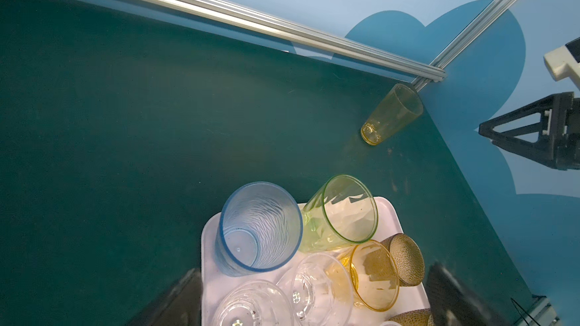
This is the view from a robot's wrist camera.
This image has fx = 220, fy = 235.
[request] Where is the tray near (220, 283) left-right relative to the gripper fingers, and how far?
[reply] Something like 12.0 centimetres to the left.
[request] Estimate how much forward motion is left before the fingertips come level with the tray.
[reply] Around 12.5 centimetres to go.
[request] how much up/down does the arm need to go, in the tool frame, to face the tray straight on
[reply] Shift 18.9 centimetres down to line up.
